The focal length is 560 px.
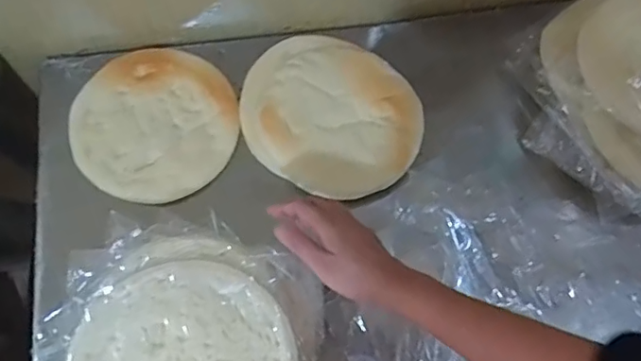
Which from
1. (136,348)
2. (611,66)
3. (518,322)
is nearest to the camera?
(518,322)

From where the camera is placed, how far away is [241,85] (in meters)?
0.73

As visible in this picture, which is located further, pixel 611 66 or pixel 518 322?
pixel 611 66

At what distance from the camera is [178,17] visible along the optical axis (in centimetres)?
74.3

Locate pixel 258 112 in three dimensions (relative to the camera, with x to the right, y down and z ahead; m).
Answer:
(-0.076, -0.083, 0.689)

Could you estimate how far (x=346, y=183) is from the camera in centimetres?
67.3

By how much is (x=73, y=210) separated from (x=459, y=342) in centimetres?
46.5

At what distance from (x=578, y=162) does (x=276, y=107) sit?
1.224ft

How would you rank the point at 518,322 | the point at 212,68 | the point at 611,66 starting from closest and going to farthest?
the point at 518,322
the point at 611,66
the point at 212,68

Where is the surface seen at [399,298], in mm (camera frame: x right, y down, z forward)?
(63, 94, 452)

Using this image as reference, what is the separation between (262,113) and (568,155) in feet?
1.25

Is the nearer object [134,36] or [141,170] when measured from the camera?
[141,170]

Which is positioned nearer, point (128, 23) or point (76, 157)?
point (76, 157)

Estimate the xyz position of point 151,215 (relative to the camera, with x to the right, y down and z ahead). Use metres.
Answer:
(-0.197, 0.041, 0.656)

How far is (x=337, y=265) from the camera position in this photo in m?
0.47

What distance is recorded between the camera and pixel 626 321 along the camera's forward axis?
24.25 inches

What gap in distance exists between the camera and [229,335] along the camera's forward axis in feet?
1.70

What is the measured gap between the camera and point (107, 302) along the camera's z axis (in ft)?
1.74

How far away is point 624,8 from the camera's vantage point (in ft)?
2.01

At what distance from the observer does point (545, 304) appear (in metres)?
0.63

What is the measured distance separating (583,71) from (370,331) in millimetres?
378

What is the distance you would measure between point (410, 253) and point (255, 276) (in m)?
0.17

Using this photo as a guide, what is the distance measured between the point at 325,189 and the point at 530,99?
0.958 feet
